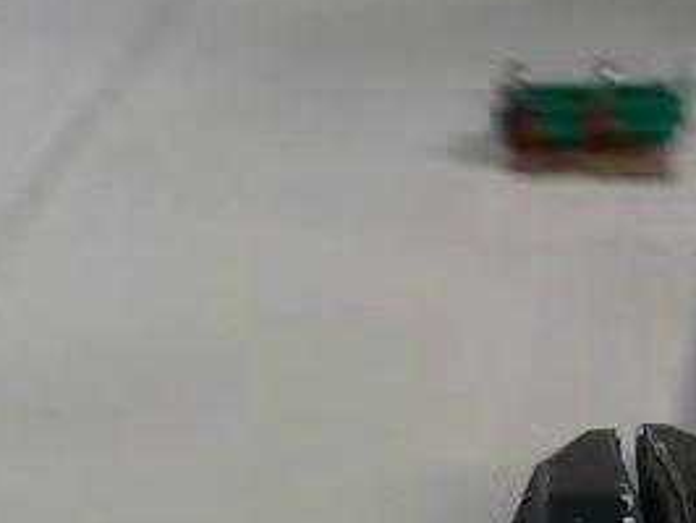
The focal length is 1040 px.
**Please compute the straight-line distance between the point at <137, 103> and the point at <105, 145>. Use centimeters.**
Straight line: 1.7 centimeters.

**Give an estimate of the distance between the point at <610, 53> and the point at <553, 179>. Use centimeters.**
About 5.1 centimeters.

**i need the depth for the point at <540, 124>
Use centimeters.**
Looks like 24.3 centimeters.

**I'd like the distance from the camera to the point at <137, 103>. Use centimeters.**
The point at <137, 103> sits about 27.8 centimeters away.

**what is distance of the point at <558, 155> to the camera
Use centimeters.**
The point at <558, 155> sits about 24.7 centimeters away.

